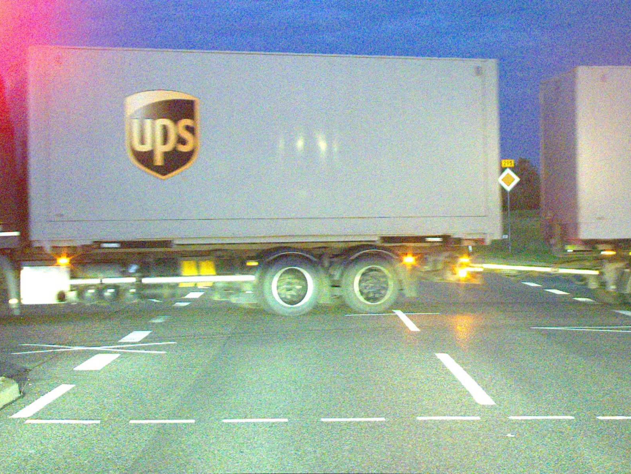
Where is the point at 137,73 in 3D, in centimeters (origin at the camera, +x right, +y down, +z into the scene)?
(-258, -236, 1964)

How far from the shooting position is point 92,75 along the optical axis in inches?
765

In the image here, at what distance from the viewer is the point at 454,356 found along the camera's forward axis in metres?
14.6

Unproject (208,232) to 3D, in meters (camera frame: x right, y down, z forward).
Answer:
(-1.59, -0.07, 19.92)

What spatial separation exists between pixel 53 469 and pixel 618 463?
3.46m

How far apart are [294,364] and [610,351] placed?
3.94 meters

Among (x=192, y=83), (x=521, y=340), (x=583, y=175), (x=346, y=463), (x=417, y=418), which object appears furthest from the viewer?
(x=583, y=175)

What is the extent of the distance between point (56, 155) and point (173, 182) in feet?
5.65

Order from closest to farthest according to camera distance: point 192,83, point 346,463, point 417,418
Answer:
point 346,463 < point 417,418 < point 192,83

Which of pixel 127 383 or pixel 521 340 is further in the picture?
pixel 521 340

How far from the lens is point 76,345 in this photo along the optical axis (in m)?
15.8

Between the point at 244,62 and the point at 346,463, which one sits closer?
the point at 346,463

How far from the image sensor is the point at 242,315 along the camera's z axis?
800 inches

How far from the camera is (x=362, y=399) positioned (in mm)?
11247

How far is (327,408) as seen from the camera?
35.0 feet

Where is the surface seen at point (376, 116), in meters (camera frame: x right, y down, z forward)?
(0.94, -1.84, 20.81)

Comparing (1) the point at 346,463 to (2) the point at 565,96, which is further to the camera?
(2) the point at 565,96

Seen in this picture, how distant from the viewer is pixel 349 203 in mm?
20636

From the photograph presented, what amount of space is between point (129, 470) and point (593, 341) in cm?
965

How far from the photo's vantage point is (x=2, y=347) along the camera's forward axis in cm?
1586

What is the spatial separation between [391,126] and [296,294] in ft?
9.75

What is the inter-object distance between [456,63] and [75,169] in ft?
20.3

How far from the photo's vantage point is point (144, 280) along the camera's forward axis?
19.7 m
